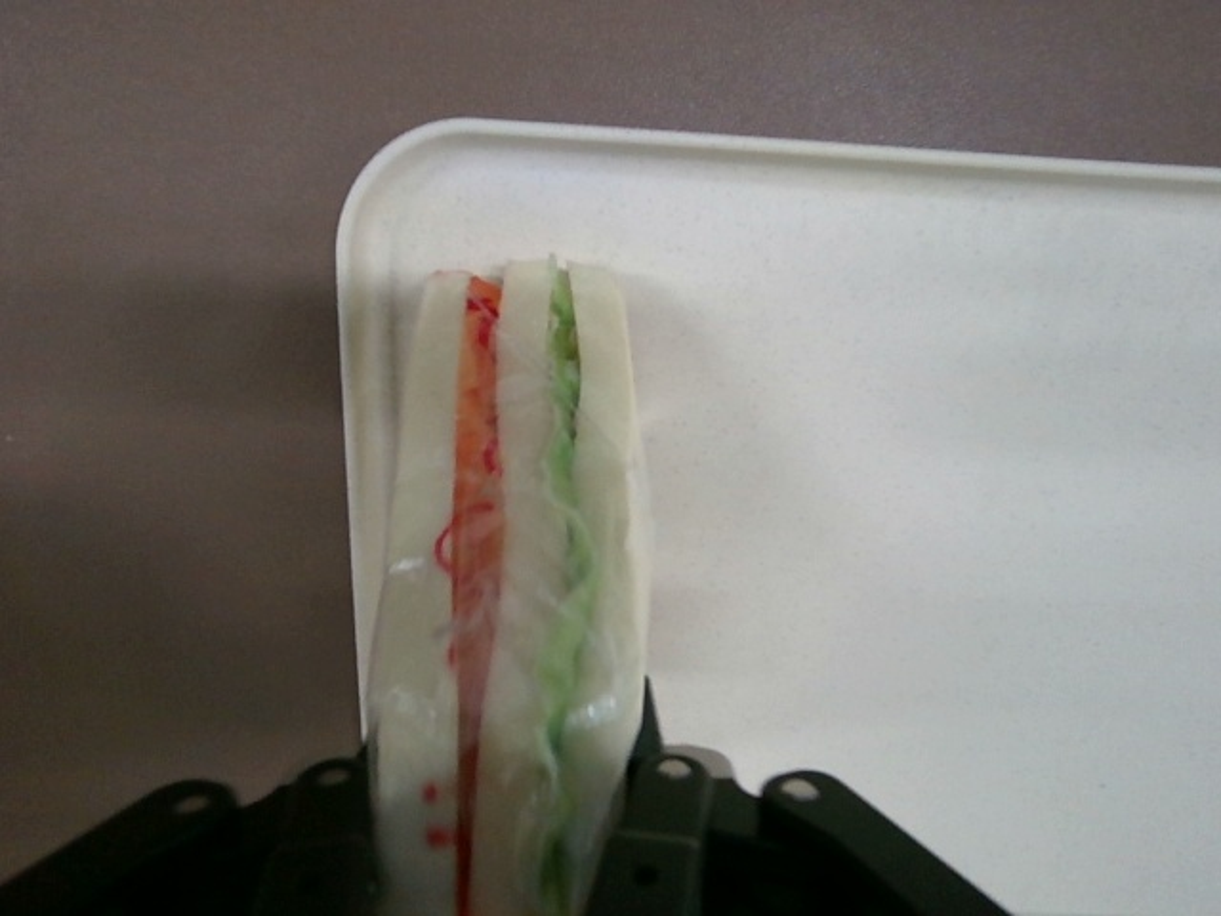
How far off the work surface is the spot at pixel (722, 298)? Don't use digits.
zero inches
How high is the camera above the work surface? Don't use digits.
eight inches
